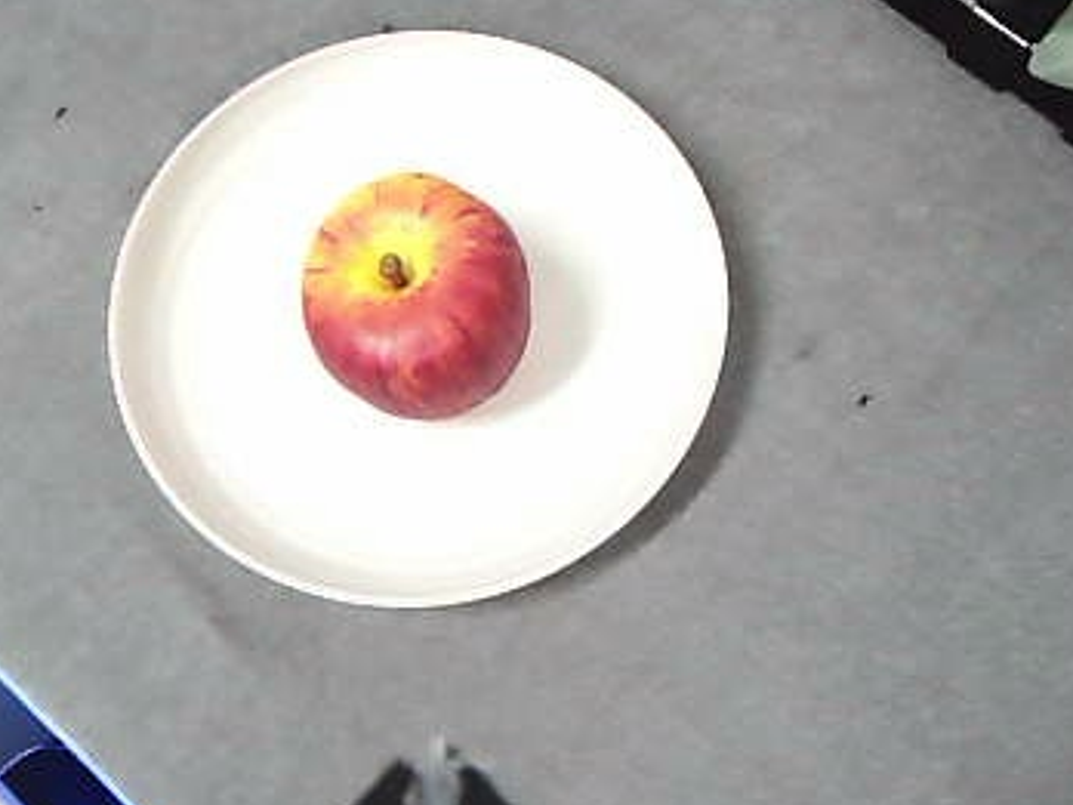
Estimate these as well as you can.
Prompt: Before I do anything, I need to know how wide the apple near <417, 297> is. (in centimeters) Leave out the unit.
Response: 6.8

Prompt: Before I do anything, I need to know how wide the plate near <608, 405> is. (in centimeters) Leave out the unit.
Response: 20.2

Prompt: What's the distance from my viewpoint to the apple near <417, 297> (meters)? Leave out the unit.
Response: 0.407

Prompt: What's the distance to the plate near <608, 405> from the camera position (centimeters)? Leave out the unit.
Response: 44.8

